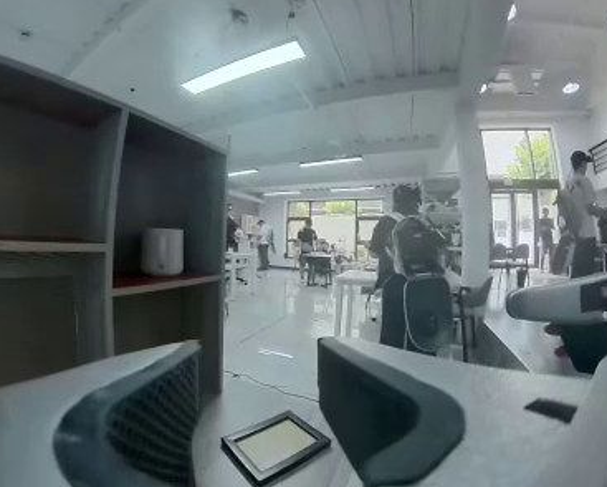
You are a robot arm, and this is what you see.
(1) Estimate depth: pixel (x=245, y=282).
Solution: Pixel (x=245, y=282) sits about 427.1 centimeters away.
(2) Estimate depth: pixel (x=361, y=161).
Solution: Pixel (x=361, y=161) sits about 430.3 centimeters away.
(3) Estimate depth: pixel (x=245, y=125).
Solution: Pixel (x=245, y=125) sits about 332.5 centimeters away.
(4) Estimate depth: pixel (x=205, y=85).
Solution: Pixel (x=205, y=85) sits about 187.9 centimeters away.
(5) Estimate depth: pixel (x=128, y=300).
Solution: Pixel (x=128, y=300) sits about 43.7 centimeters away.
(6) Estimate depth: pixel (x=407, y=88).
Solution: Pixel (x=407, y=88) sits about 241.6 centimeters away.
